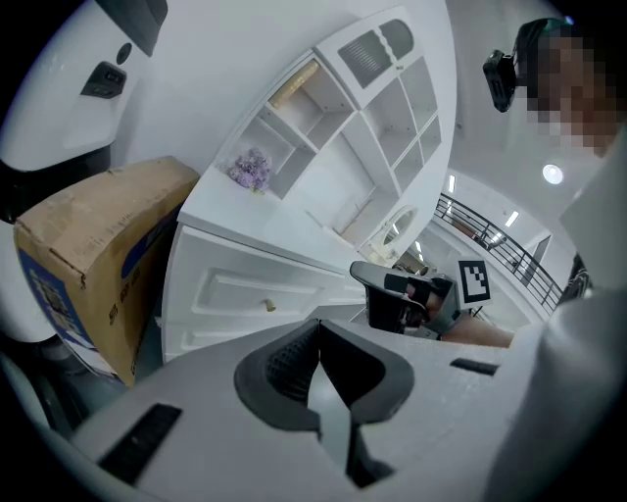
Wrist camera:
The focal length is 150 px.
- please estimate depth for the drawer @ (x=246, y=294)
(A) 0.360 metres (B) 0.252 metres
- B
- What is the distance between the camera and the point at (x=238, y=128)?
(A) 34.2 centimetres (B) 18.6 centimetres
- A
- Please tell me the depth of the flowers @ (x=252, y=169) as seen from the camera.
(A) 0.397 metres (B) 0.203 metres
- A
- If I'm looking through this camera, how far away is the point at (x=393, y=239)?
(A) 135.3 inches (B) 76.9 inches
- B
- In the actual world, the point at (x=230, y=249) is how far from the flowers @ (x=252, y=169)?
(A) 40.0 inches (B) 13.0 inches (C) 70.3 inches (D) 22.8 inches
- B
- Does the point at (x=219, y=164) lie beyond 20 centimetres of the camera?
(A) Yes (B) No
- A
